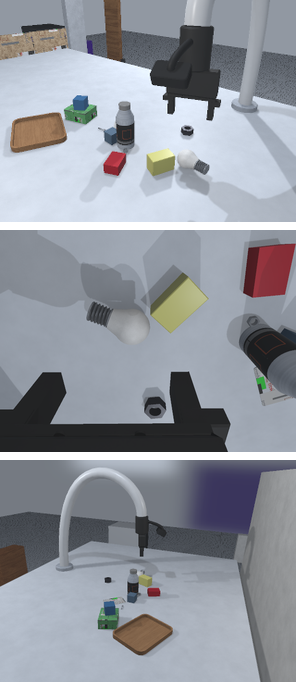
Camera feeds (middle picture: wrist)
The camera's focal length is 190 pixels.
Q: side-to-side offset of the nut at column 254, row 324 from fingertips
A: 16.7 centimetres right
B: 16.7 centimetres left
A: A
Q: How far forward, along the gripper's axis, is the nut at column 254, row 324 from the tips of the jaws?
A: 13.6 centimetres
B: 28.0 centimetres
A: A
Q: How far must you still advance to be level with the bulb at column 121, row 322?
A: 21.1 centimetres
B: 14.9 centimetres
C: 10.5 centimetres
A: C
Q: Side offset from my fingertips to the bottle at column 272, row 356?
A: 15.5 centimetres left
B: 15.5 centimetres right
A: B
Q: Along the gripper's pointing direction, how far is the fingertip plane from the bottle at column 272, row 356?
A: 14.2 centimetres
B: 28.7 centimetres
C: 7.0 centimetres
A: C
